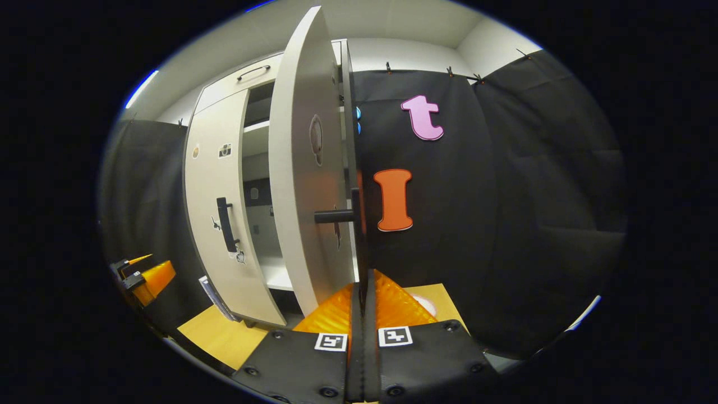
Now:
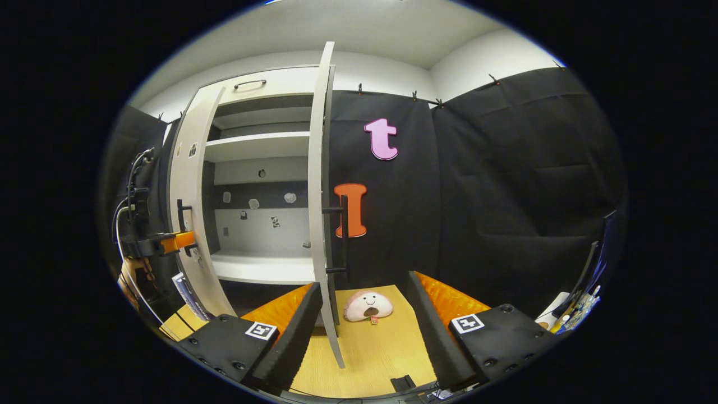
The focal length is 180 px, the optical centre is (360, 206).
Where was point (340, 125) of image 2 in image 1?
[373, 105]
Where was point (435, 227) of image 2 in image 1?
[490, 218]
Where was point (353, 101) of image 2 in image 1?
[382, 81]
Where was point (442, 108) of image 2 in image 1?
[482, 83]
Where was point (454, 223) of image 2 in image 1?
[510, 213]
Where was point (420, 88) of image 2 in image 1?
[454, 65]
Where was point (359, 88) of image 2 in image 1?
[387, 67]
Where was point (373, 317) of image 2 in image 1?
hidden
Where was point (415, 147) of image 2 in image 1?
[462, 126]
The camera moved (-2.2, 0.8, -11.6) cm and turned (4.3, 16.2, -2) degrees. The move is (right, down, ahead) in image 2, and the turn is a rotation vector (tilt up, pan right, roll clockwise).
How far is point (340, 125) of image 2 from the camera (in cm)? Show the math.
Match in image 1: (373, 105)
Lens distortion: too large to triangulate
Depth by eye ≈ 88.6 cm
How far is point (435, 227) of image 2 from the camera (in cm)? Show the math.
Match in image 1: (490, 218)
Lens distortion: too large to triangulate
Depth by eye ≈ 101.7 cm
